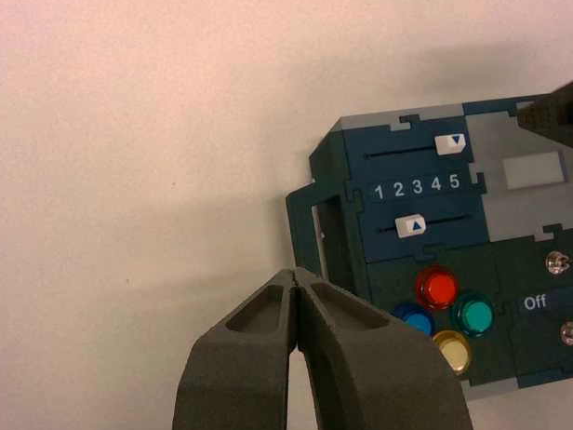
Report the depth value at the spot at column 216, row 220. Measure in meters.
0.363 m.
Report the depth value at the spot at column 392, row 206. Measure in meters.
0.299 m.
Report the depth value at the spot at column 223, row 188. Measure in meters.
0.367 m.
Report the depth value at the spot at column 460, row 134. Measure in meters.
0.310 m.
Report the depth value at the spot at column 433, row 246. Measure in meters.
0.301 m.
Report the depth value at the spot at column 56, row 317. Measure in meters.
0.332 m.
